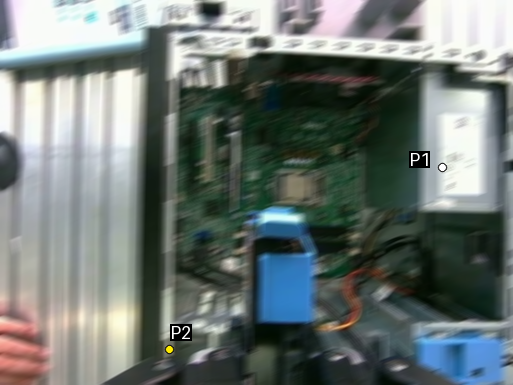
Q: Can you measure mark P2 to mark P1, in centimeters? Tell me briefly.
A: Close to 30.2 centimetres.
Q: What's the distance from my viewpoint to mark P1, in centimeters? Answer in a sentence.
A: The camera is 32.7 centimetres from mark P1.
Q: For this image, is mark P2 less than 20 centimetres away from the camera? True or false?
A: false
